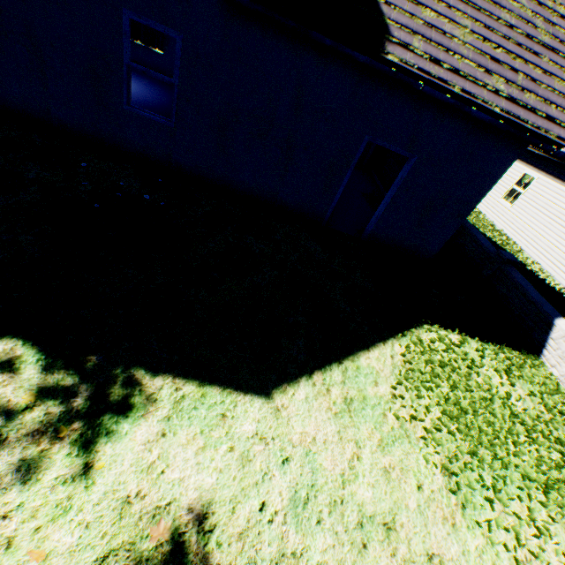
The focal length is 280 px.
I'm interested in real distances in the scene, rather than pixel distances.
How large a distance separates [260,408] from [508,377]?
4.86 m

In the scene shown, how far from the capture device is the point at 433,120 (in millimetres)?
5680

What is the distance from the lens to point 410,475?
3.23m

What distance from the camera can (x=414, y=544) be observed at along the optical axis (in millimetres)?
2736

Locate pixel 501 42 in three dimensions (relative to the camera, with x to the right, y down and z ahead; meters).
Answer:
(4.40, -4.80, 5.66)

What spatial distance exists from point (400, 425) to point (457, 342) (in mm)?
2711

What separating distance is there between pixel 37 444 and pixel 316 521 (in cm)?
250

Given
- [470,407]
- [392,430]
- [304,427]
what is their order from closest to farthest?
[304,427]
[392,430]
[470,407]

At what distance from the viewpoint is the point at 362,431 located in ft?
11.2

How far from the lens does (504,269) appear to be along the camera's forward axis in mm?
7469

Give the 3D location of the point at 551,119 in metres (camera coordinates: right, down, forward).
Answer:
(5.35, -3.24, 5.62)

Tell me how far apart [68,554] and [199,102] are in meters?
6.70

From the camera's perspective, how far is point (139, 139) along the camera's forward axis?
6230 mm

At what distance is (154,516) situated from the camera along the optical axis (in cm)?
226

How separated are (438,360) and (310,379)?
2.59m

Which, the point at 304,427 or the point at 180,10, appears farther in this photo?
the point at 180,10

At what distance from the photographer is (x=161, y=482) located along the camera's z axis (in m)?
2.43

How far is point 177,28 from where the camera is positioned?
5031 mm

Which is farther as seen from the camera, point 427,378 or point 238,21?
point 238,21

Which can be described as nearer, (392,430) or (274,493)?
(274,493)

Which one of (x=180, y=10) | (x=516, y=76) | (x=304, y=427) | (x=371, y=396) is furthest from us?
(x=516, y=76)

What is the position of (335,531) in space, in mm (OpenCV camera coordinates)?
(490, 2290, 2594)

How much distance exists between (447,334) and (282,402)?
388cm
